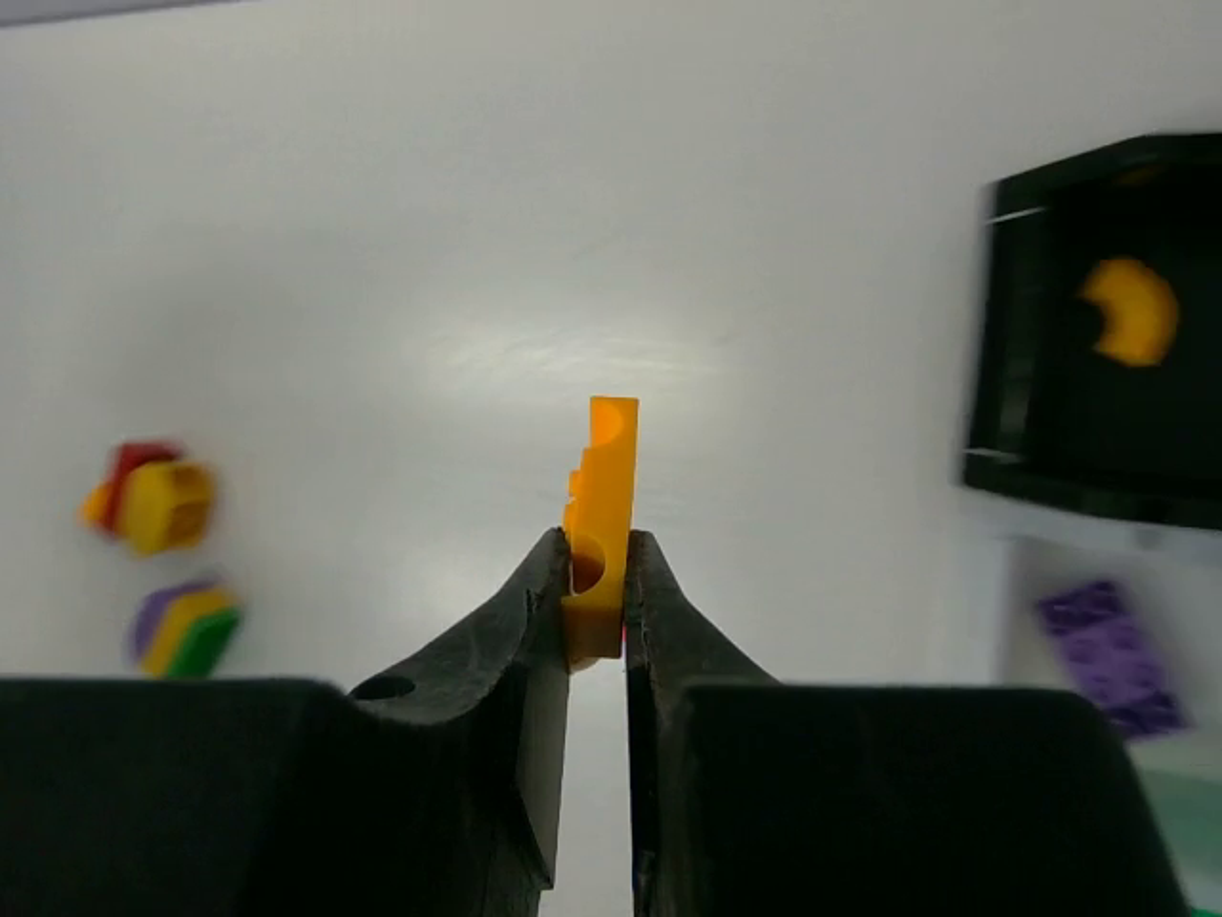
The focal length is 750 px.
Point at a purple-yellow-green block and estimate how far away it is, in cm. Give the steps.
Location: (184, 625)
Opposite edges: (132, 629), (235, 629)
Span in the image = 235 - 132 = 103 px
True span ~ 6.3 cm
Depth = focal length * true span / span in the image = 750 * 6.3 / 103 = 45.9 cm
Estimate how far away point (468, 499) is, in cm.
41.5
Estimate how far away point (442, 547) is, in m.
0.424
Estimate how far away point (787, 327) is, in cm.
34.6
